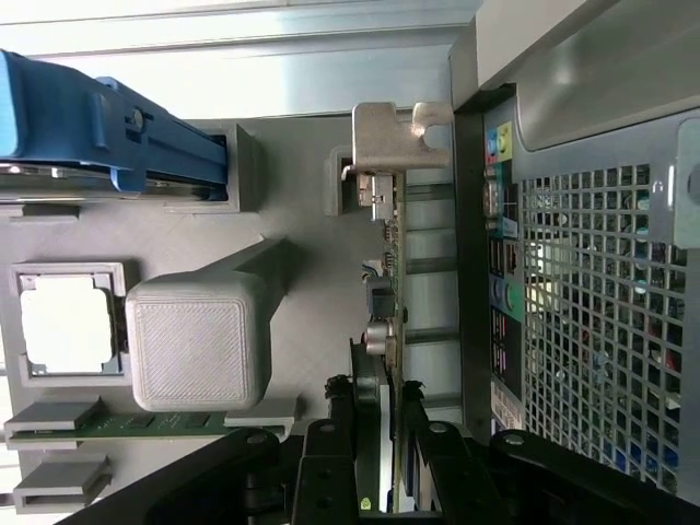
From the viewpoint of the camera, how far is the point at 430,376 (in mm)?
247

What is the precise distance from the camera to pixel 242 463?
0.093 metres

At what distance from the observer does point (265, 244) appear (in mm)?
201

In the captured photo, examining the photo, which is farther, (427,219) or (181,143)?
(427,219)

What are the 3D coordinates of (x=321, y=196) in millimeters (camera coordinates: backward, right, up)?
(-226, -15, 37)

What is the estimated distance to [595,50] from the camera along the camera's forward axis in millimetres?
153

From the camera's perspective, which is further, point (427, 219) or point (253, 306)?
point (427, 219)

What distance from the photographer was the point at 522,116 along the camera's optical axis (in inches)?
6.74

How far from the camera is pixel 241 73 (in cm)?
22.2

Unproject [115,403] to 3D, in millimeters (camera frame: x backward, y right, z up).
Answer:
(-237, -130, -75)

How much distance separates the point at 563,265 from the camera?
0.147 meters

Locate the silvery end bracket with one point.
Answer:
(398, 137)

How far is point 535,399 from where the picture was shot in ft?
0.585

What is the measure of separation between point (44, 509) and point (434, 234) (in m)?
0.251

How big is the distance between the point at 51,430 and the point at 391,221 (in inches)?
7.97

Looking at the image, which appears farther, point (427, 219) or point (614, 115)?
point (427, 219)

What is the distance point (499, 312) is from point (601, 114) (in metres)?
0.111

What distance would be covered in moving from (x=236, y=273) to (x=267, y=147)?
0.454 feet
